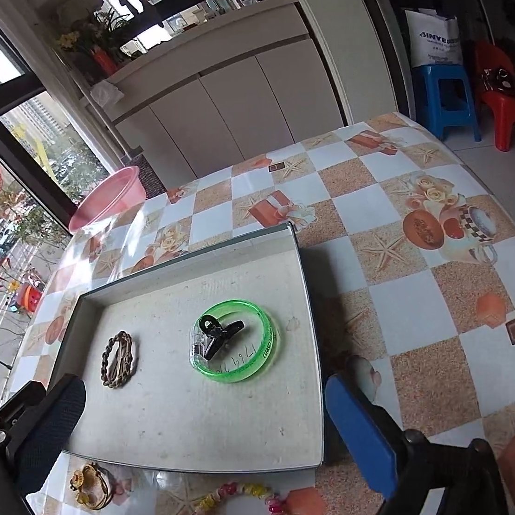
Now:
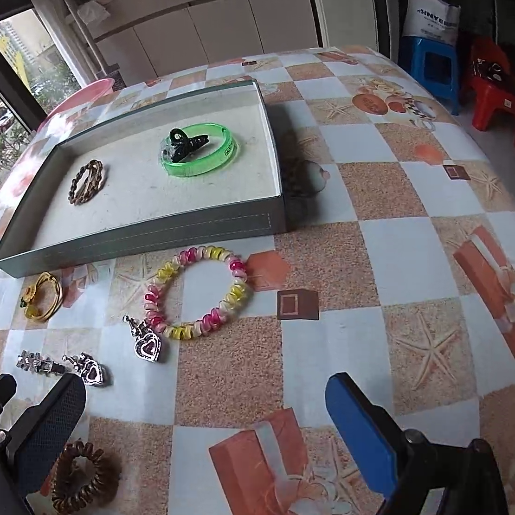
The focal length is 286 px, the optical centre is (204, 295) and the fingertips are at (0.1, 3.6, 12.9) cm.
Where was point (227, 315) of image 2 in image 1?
out of view
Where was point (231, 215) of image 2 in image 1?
[271, 456]
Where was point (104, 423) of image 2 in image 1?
out of view
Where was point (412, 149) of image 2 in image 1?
[474, 305]
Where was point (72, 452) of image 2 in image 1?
out of view
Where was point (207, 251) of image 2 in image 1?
[247, 488]
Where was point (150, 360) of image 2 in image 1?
out of view
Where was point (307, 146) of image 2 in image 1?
[356, 329]
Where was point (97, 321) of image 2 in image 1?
out of view
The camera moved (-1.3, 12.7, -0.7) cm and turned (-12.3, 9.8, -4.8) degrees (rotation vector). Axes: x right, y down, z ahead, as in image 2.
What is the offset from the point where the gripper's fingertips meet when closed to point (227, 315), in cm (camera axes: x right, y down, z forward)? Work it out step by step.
Same point in image 1: out of view, so can't triangulate
Estimated depth: about 17.3 cm
Right of the camera = (x - centre x) * depth / focal length = (227 - 204) * 17.3 / 286 = 1.4 cm
Down from the camera = (y - centre y) * depth / focal length = (315 - 295) * 17.3 / 286 = 1.2 cm
Offset = (right, down, depth) - fingertips = (1.4, 1.2, 17.3) - (0.1, 3.6, 12.9) = (1.3, -2.4, 4.4) cm
Between the fingers? no
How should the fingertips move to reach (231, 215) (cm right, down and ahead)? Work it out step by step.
Same point in image 1: (271, 456)
Lens distortion: too large to triangulate
Estimated depth: about 17.9 cm
Right of the camera = (x - centre x) * depth / focal length = (231 - 204) * 17.9 / 286 = 1.7 cm
Down from the camera = (y - centre y) * depth / focal length = (215 - 295) * 17.9 / 286 = -5.0 cm
Offset = (right, down, depth) - fingertips = (1.7, -5.0, 17.9) - (0.1, 3.6, 12.9) = (1.6, -8.6, 5.0) cm
Between the fingers? no
